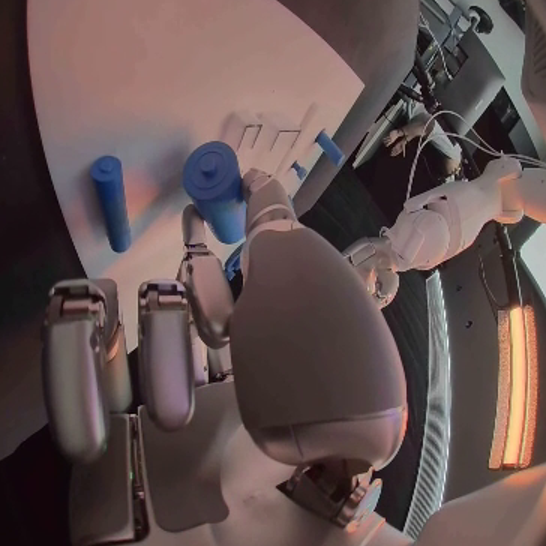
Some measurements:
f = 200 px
How much farther into the scene does the spot at pixel (137, 171) lie than the spot at pixel (185, 39) in centimeters? Roughly is fine. Just the number.
Answer: 3
distance the spot at pixel (275, 78) and the blue peg near (110, 200)
(in centimeters) Roughly is fine. Just the number.
Answer: 12
Distance of the blue peg near (110, 200) from the lens in centimeters? Roughly is fine. Just the number.
Answer: 7
